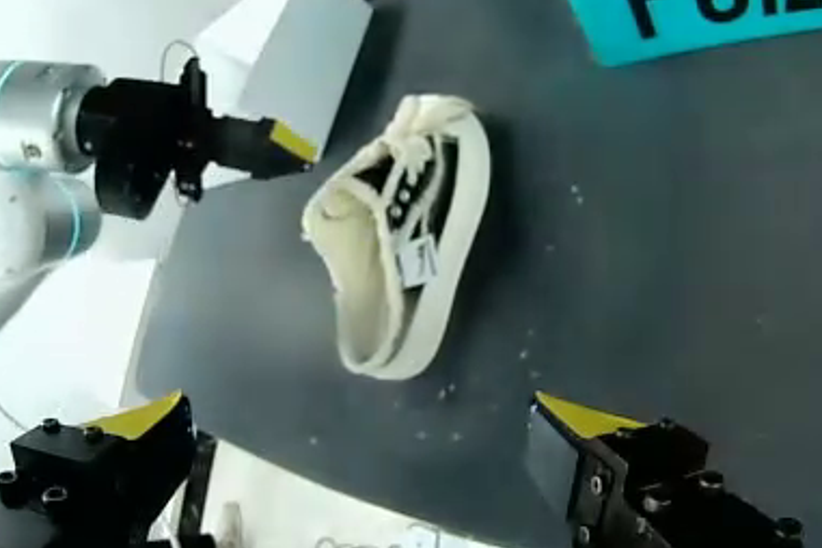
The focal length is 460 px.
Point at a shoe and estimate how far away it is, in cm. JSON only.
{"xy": [391, 223], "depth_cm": 33.6}
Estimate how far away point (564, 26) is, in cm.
39.3
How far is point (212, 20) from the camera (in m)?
1.774
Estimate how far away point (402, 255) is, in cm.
33.8
